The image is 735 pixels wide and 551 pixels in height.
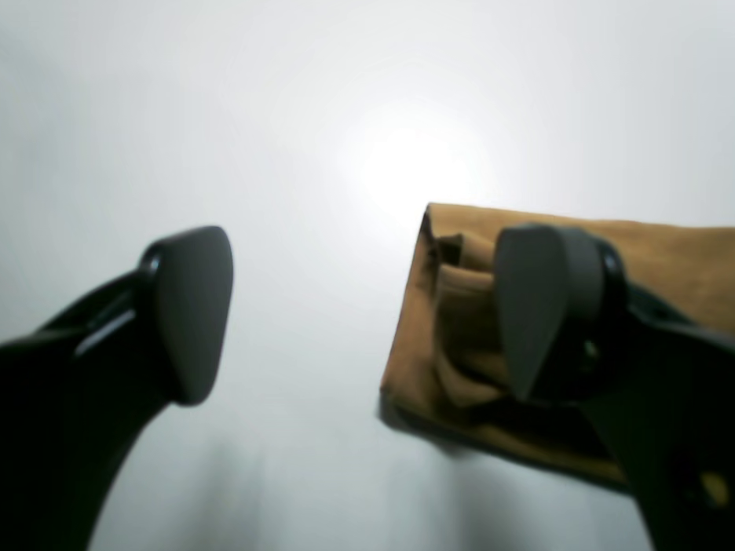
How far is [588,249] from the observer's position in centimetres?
7.0

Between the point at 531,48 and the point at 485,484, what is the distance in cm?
21.6

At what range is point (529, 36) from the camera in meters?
0.229

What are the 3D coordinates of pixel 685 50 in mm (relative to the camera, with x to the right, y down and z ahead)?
(161, -114, 212)

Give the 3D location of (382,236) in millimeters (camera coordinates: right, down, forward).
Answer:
(7, -18, 202)

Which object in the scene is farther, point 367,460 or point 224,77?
point 224,77

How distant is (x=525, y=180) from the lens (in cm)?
20.0

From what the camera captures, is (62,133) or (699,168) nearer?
(699,168)

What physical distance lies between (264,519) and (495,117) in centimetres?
21.1

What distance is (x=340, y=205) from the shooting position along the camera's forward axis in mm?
212

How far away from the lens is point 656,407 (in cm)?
6.4

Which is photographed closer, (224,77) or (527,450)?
(527,450)

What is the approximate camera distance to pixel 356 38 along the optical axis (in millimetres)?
247

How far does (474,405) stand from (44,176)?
268 mm

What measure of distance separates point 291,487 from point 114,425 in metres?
0.122

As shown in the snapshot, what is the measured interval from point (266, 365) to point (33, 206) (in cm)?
17.4

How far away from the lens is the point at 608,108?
8.14 inches

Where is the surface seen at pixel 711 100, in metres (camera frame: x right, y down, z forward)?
(0.165, -0.084, 0.200)

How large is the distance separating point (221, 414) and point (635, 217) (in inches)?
7.92

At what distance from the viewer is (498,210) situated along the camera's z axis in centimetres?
19.3

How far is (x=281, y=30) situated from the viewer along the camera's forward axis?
258 mm
